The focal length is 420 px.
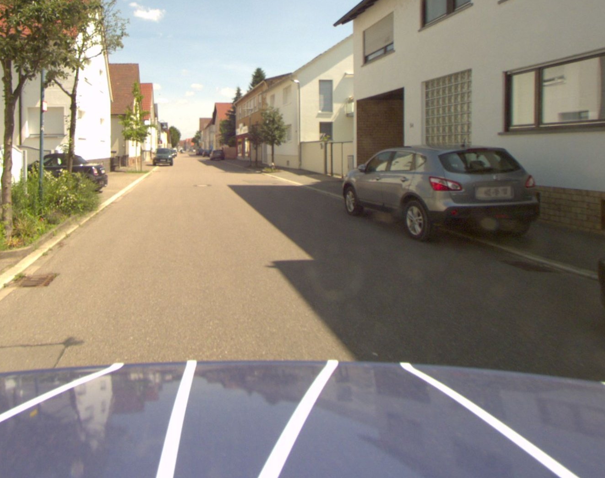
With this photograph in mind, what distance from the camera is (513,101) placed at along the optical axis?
960cm

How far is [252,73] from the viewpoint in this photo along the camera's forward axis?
56301 mm

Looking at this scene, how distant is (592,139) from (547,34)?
211 centimetres

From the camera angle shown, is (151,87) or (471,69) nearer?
(471,69)

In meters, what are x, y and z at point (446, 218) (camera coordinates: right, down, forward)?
(2.04, -0.38, 7.16)

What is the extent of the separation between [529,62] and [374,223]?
14.0 feet

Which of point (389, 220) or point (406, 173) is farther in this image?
point (389, 220)

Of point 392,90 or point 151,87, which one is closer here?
point 392,90

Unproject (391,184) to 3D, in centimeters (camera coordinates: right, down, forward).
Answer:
(156, -106, 847)

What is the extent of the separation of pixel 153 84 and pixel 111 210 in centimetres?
4227

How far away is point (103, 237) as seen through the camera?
24.7 ft

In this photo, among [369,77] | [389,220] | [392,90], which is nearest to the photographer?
[389,220]

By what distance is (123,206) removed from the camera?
37.2 ft

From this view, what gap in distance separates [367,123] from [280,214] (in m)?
8.01

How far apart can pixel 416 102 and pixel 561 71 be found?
413 cm

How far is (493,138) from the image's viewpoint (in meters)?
10.2

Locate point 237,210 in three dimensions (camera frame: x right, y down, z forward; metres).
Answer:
(-1.73, -0.71, 10.90)

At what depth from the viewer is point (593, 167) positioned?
8186mm

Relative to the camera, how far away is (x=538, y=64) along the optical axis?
8.78 m

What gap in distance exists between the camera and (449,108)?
11.5 metres

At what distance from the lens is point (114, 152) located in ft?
90.8

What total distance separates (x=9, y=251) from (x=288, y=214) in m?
6.63

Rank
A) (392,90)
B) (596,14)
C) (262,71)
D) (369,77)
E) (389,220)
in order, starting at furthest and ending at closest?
(262,71)
(369,77)
(392,90)
(389,220)
(596,14)
